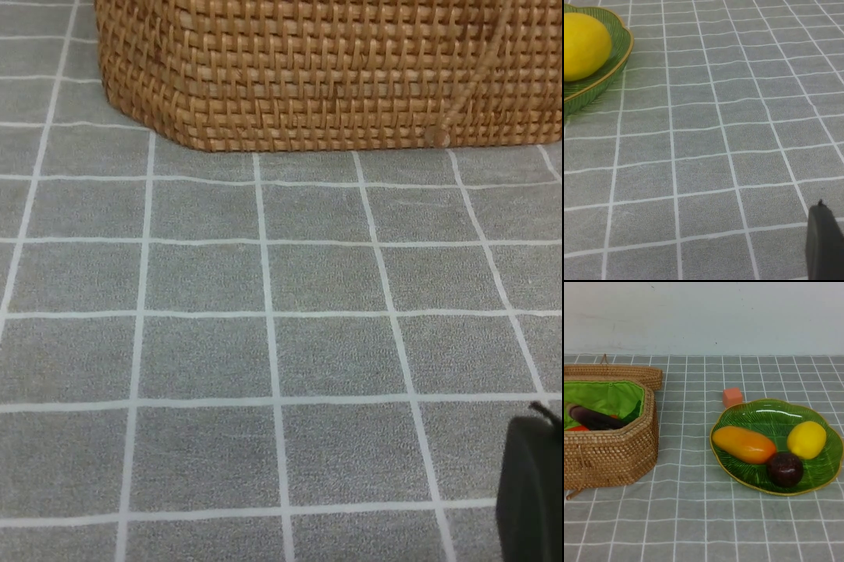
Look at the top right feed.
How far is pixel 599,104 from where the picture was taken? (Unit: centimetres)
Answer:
I'd estimate 37.2 cm.
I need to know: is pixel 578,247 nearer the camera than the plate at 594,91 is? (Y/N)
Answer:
Y
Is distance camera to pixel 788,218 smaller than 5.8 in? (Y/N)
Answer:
N
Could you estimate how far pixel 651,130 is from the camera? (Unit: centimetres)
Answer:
Approximately 33.6 cm.
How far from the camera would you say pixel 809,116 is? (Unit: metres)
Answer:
I'd say 0.341 m.
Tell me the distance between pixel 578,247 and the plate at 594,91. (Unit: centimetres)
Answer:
~15.8 cm
